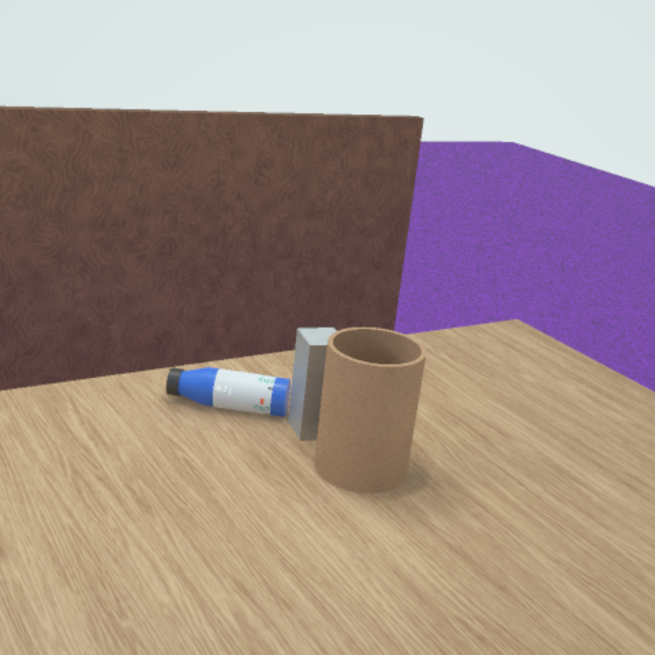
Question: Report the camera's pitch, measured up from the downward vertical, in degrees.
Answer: 69

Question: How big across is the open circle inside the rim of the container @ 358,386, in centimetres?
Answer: 8.5

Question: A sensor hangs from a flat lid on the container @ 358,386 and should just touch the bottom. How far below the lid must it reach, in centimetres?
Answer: 13.2

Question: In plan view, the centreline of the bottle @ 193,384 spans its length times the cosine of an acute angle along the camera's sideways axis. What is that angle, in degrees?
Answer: 7

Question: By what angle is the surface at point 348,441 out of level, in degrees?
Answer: 90

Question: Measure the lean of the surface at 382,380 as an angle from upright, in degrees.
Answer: 0

